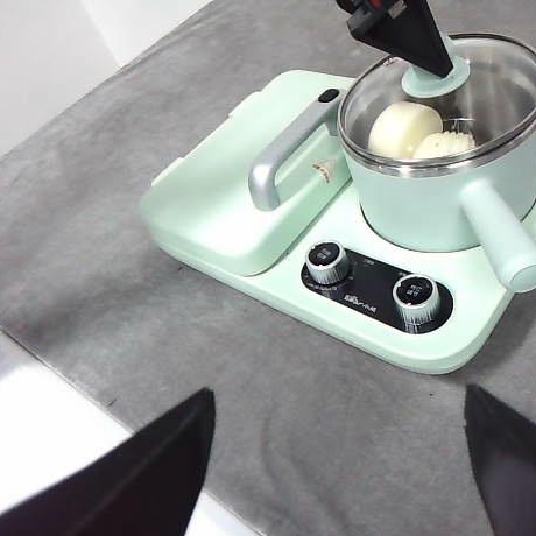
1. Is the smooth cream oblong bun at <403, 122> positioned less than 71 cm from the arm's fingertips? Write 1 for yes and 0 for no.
1
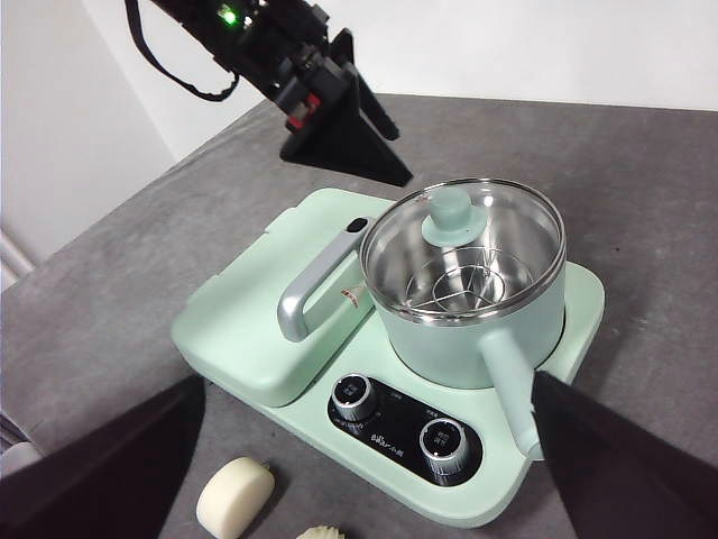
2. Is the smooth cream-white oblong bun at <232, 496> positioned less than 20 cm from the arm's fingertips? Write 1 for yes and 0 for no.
0
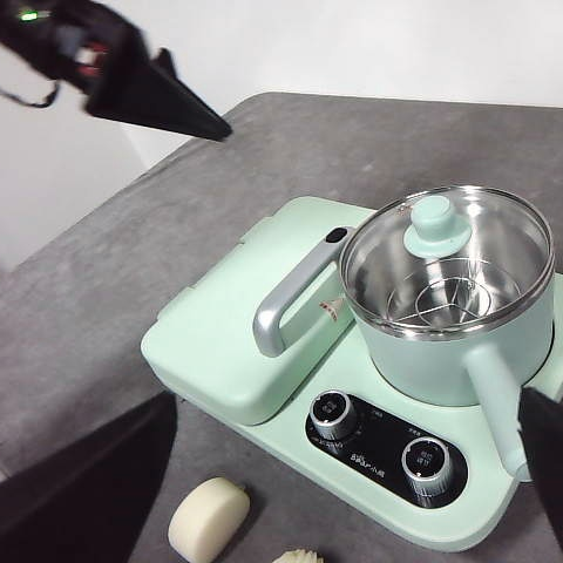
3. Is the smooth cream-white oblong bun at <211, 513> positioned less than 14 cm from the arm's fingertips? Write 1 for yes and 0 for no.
0
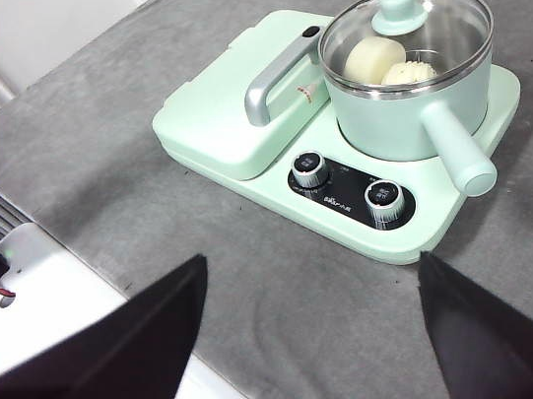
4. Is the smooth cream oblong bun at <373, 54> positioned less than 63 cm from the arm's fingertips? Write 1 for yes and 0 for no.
1
